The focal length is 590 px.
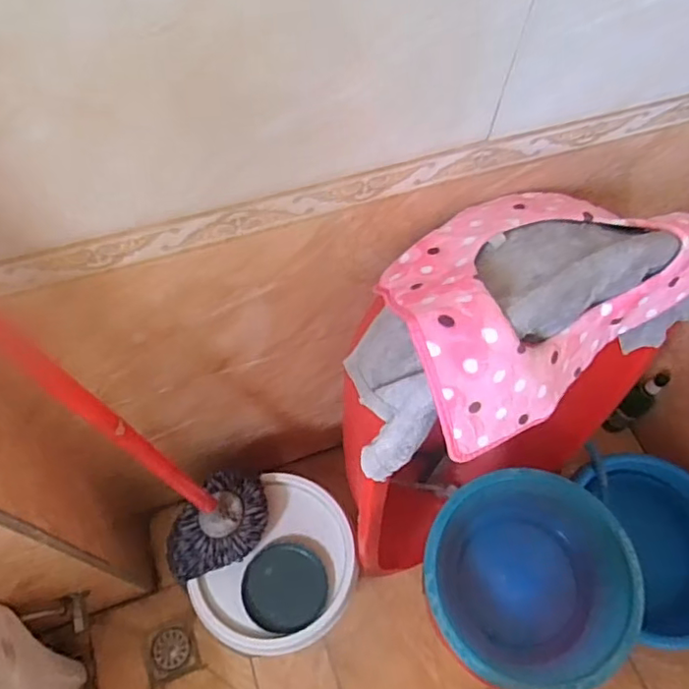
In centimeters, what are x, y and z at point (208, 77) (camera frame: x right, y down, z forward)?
(-11.1, -21.9, 48.6)

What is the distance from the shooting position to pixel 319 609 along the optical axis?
3.331ft

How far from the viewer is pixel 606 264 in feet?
2.05

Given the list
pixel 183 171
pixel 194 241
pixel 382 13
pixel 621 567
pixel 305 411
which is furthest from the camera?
pixel 305 411

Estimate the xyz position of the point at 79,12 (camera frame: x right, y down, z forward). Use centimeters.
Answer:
(-18.3, -22.9, 41.1)

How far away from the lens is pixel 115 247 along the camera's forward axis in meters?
0.62

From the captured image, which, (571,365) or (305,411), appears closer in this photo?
(571,365)

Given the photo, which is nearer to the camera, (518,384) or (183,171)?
(183,171)

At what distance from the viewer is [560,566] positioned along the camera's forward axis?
1076mm

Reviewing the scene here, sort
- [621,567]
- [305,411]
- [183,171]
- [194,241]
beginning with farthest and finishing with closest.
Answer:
[305,411], [621,567], [194,241], [183,171]

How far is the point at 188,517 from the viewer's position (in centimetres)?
103.6

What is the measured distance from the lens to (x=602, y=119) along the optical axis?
2.427 ft

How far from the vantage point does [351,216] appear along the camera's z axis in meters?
0.72

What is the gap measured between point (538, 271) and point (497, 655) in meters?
0.77

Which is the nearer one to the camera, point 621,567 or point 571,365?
point 571,365

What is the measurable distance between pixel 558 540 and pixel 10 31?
1.08 m

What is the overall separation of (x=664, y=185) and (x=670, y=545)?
31.95 inches

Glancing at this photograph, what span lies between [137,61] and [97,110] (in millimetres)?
53

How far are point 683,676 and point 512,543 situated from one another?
54.6 cm

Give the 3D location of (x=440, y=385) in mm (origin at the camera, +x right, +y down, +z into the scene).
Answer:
(99, 42, 607)

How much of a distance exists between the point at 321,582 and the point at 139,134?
803 mm

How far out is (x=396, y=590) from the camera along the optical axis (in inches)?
52.10

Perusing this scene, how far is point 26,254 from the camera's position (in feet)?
1.90
